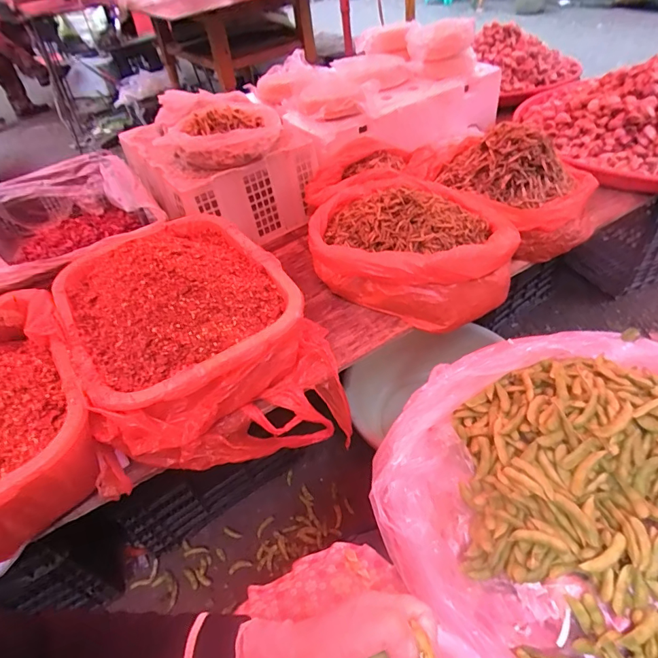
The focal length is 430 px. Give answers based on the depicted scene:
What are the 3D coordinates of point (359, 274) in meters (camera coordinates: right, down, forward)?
(0.053, -0.093, 0.729)

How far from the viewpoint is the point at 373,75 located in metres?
1.07

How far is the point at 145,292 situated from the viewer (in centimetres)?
57.8

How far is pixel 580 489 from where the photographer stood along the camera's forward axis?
43.0 centimetres

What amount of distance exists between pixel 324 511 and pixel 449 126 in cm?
101.8

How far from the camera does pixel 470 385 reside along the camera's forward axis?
0.52 m

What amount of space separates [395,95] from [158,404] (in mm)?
936

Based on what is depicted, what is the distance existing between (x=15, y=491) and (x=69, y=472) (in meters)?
0.06

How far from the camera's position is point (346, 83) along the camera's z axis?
3.466 ft

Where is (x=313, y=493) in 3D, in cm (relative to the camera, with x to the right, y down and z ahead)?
(-3.6, 39.0, 101.9)

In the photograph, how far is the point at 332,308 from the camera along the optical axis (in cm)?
78.0

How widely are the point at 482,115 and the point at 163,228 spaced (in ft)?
2.98

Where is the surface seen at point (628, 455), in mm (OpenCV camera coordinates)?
(305, 128, 437)

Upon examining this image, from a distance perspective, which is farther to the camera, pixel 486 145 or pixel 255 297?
pixel 486 145

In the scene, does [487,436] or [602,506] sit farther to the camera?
[487,436]

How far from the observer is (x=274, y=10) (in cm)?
203.5

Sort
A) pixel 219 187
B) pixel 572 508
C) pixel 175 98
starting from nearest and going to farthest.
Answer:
1. pixel 572 508
2. pixel 219 187
3. pixel 175 98

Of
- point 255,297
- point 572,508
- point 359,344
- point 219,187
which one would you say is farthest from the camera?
point 219,187

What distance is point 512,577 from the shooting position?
417 mm

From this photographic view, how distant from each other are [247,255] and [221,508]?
61.5cm

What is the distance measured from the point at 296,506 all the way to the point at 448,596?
2.121 ft

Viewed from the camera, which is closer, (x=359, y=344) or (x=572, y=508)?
(x=572, y=508)

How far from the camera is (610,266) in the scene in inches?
59.60
